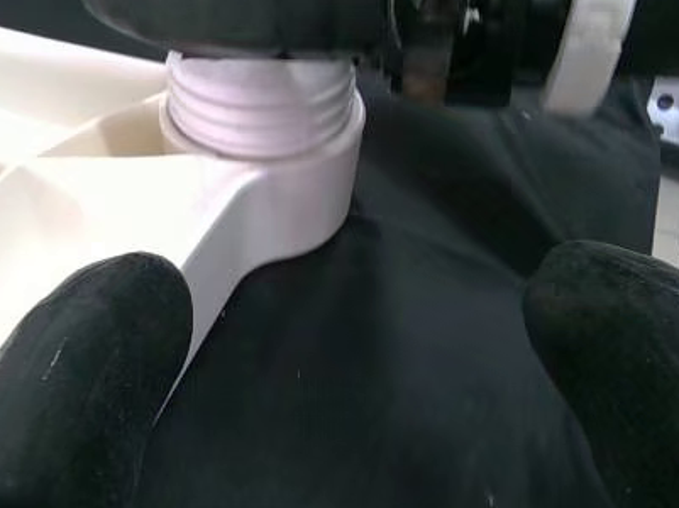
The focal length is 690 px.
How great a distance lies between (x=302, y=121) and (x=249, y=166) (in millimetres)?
17

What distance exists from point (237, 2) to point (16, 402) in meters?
0.085

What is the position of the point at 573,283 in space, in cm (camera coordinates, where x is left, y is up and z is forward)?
(-3.1, -0.4, 9.3)

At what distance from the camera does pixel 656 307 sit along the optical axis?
0.252 ft

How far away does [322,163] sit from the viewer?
0.180 meters

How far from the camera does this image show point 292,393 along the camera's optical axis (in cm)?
16.7

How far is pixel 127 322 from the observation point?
0.078 m

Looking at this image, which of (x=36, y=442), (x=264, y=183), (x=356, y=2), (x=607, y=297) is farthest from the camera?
(x=264, y=183)

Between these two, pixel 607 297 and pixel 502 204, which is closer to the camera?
pixel 607 297

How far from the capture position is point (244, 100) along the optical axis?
15.9cm

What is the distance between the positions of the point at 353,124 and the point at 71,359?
13.4cm

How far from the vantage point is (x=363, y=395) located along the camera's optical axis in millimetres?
167

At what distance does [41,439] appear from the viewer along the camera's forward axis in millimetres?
59

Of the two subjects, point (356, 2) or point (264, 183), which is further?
point (264, 183)

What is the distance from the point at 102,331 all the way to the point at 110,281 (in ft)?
0.039

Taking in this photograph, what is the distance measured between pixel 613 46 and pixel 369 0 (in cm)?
4.3

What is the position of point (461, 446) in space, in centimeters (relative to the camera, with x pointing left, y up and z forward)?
(-2.8, -4.4, 15.9)

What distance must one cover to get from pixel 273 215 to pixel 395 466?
71 millimetres

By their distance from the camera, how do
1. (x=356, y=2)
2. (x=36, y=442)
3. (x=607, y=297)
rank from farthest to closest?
(x=356, y=2) > (x=607, y=297) > (x=36, y=442)

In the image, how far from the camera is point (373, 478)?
0.152 m

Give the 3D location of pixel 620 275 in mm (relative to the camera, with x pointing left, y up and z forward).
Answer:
(-34, -3, 85)

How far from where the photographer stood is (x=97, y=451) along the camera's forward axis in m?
0.064

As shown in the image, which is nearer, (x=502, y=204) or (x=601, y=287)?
(x=601, y=287)
